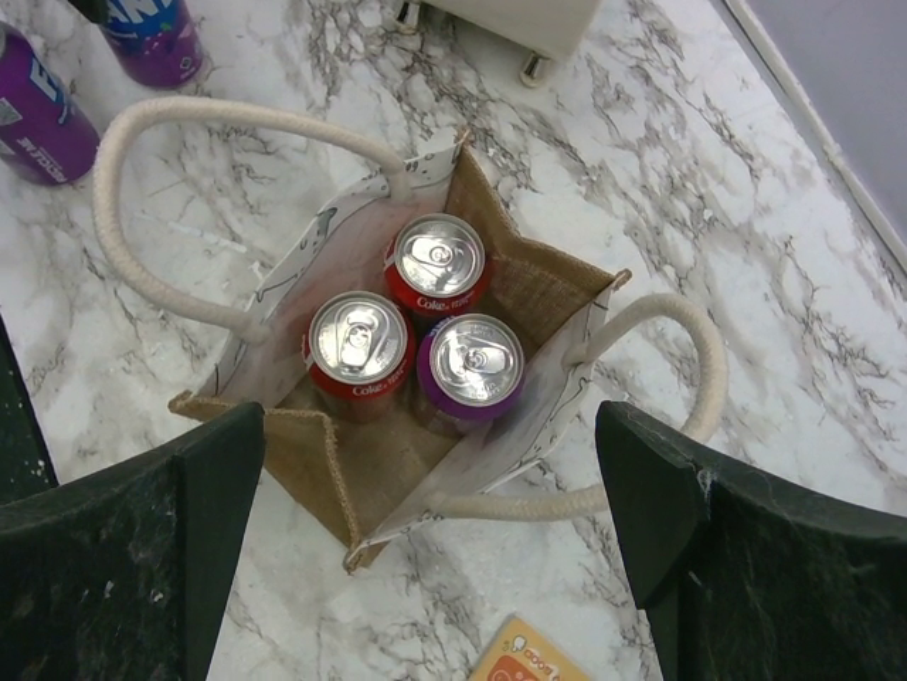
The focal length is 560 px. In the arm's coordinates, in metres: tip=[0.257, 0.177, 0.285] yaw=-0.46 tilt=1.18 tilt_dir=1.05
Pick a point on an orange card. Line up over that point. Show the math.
Orange card: pixel (517, 656)
Going straight down, the gripper lands at: (388, 476)
Gap right in the picture ~ 0.090 m
Gap up in the picture ~ -0.121 m
Picture right, in the arm's axes = (cos(yaw), sin(yaw)) = (cos(-0.46), sin(-0.46)) = (0.896, -0.444)
Picture up, in the arm's axes = (-sin(yaw), cos(yaw)) = (0.444, 0.896)
Move = gap right * picture right + gap up * picture up = 0.090 * (0.896, -0.444) + (-0.121) * (0.444, 0.896) = (0.027, -0.148) m
Goal = tip + move = (0.257, 0.177) + (0.027, -0.148) = (0.284, 0.029) m
Length of the move = sqrt(0.027**2 + (-0.148)**2) = 0.150 m
Lined up before the move (within 0.02 m)? 0.150 >= 0.02, so no
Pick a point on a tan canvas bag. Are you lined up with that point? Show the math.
Tan canvas bag: pixel (404, 475)
Going straight down, the gripper lands at: (388, 476)
Gap right in the picture ~ 0.012 m
Gap up in the picture ~ 0.001 m
Picture right, in the arm's axes = (cos(yaw), sin(yaw)) = (cos(-0.46), sin(-0.46)) = (0.896, -0.444)
Picture up, in the arm's axes = (-sin(yaw), cos(yaw)) = (0.444, 0.896)
Move = gap right * picture right + gap up * picture up = 0.012 * (0.896, -0.444) + 0.001 * (0.444, 0.896) = (0.011, -0.004) m
Goal = tip + move = (0.257, 0.177) + (0.011, -0.004) = (0.268, 0.173) m
Length of the move = sqrt(0.011**2 + (-0.004)**2) = 0.012 m
Lined up (within 0.02 m)? 0.012 < 0.02, so yes
